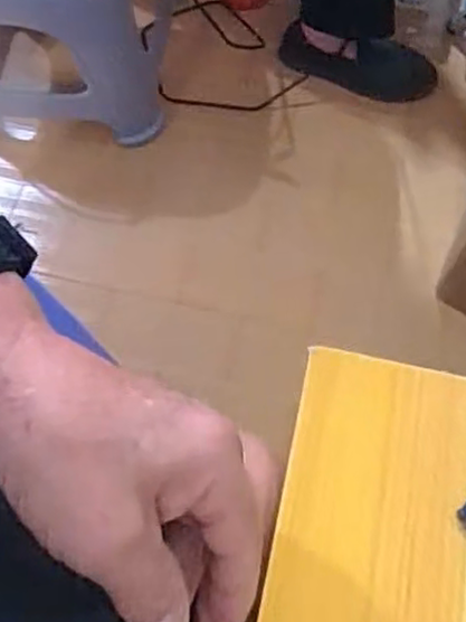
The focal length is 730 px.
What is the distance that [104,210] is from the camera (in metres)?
1.017

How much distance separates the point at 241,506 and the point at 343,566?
4.40 inches

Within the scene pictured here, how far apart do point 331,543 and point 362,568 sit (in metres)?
0.018

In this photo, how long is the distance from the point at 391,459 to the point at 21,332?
20.9cm

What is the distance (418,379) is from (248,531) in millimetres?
144

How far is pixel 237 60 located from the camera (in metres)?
1.074

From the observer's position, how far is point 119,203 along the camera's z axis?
1.020 meters

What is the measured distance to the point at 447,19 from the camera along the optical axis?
107.3cm

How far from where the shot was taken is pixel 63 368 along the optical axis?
0.275 m

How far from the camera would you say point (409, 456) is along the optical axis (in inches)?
15.54

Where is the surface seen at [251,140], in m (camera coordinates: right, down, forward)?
(0.027, -0.246, 1.031)

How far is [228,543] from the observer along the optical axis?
30.2 centimetres

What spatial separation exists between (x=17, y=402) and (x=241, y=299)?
73.5cm

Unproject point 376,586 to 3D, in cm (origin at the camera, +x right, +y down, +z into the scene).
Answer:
(6.9, 12.6, 37.8)

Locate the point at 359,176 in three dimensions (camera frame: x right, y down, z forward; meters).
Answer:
(0.175, -0.187, 0.991)

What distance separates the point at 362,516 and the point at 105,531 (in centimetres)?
16.4

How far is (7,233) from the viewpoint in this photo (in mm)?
293

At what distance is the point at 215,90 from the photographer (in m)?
1.096
